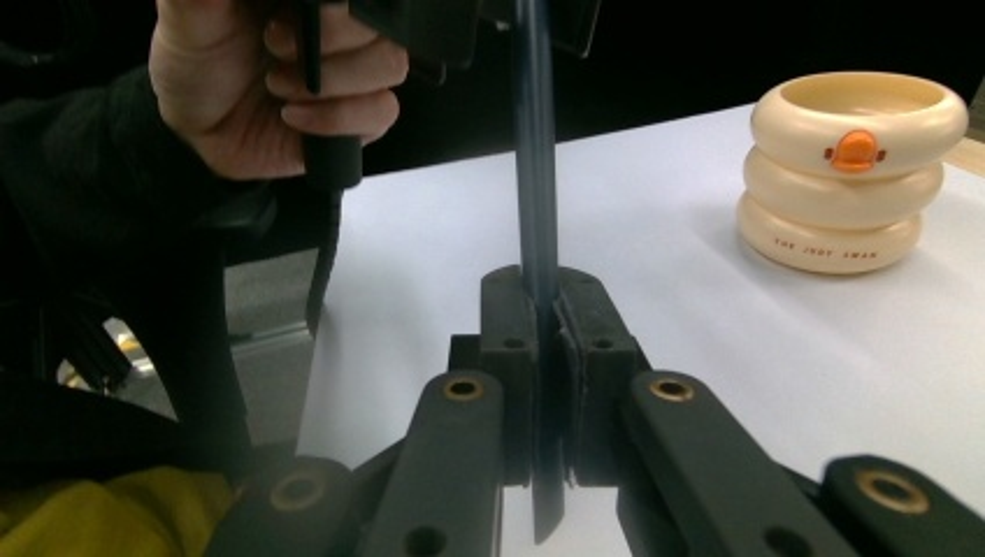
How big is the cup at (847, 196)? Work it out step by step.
True size ~ 12.7 cm
Endpoints: (835, 272), (867, 73)
Size in pixels = sqrt((867 - 835)**2 + (272 - 73)**2) = 202 px
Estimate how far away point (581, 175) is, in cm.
47.6
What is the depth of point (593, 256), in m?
0.36
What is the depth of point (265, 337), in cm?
142.7
